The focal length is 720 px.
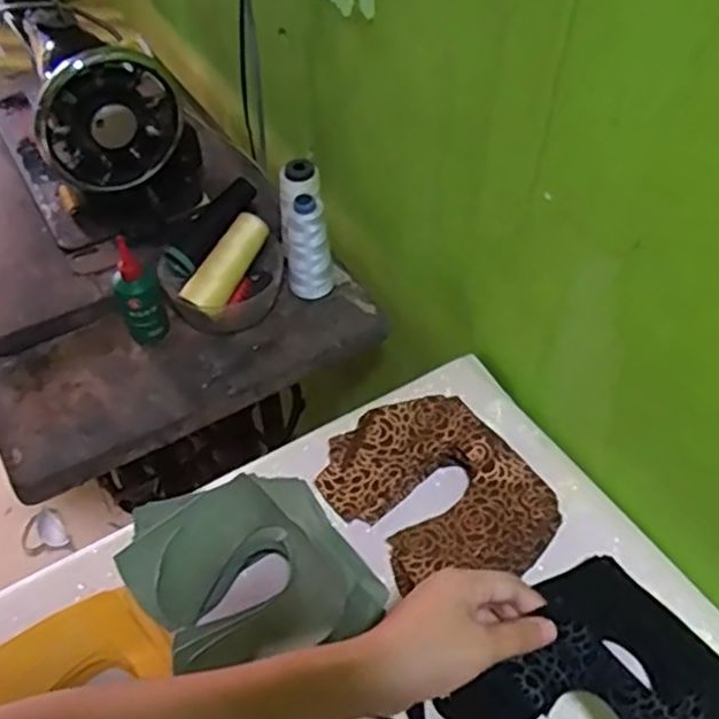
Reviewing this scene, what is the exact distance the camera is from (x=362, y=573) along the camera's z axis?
509mm

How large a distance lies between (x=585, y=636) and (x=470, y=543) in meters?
0.140

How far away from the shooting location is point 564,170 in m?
0.496

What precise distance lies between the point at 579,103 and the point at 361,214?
360 mm

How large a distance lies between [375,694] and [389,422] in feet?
0.846

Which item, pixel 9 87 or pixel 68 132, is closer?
pixel 68 132

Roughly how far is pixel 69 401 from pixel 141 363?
0.254ft

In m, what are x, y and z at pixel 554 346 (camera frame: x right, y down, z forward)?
(0.153, -0.010, 0.591)

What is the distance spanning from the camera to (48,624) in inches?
20.08

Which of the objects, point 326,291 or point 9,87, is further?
point 9,87

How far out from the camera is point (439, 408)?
0.611m

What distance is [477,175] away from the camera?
58.7 cm

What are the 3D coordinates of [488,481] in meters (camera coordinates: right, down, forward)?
(0.100, 0.096, 0.576)

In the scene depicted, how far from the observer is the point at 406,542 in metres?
0.555

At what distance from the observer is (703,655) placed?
0.497 m

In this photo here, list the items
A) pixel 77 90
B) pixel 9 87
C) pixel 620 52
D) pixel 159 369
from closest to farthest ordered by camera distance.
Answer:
pixel 620 52, pixel 77 90, pixel 159 369, pixel 9 87

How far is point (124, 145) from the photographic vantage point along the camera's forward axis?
0.688 m

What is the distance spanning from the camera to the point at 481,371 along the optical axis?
0.671 m

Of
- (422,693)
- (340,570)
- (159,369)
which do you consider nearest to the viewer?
(422,693)

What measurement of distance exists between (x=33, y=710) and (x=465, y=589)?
0.226 meters

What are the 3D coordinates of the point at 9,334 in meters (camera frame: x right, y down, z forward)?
(-0.353, -0.025, 0.703)

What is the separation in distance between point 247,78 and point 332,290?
0.877ft

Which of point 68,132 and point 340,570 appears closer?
point 340,570
